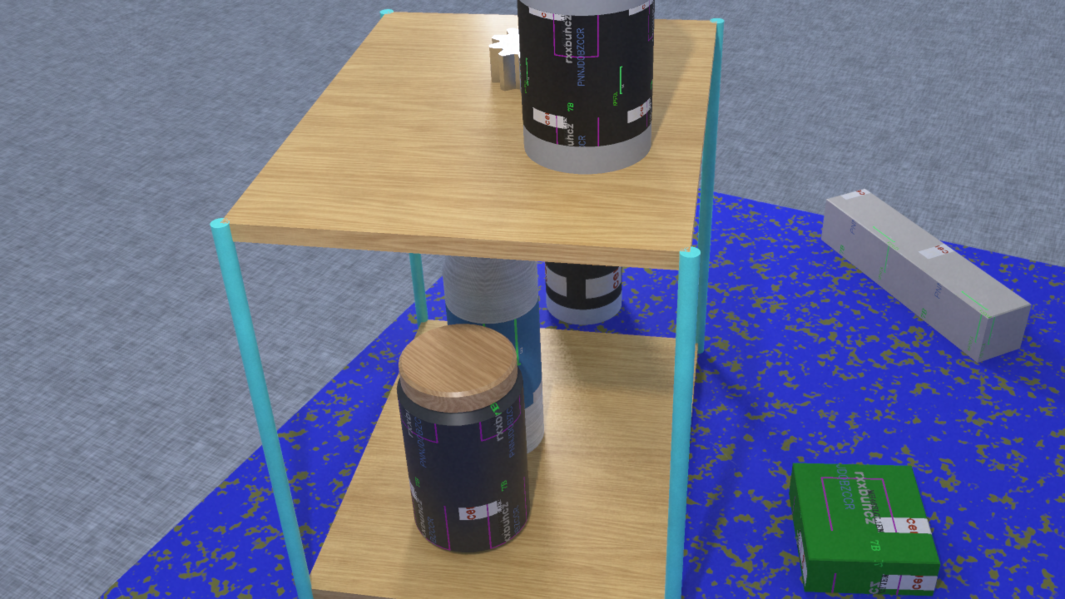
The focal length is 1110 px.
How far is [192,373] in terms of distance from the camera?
2146mm

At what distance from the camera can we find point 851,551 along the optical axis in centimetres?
65.1

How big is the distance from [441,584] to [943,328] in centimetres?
44.6

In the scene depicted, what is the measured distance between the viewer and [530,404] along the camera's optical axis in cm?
73.8

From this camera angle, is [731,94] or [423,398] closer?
[423,398]

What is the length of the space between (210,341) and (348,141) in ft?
5.706

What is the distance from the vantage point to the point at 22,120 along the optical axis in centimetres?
313.9

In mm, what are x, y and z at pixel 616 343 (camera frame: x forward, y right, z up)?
(857, 65, -34)

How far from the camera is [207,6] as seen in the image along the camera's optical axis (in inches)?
151.81

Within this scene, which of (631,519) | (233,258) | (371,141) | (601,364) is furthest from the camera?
(601,364)

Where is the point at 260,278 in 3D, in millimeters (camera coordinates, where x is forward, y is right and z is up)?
(2417, -593, 46)

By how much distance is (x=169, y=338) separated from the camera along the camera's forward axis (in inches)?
88.44

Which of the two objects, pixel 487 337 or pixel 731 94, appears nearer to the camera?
pixel 487 337

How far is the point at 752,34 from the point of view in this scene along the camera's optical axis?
135.96 inches

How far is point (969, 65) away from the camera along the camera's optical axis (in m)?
3.199

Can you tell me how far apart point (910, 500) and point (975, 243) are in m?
1.903

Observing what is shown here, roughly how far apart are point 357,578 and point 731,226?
1.648 feet

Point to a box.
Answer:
[862, 530]
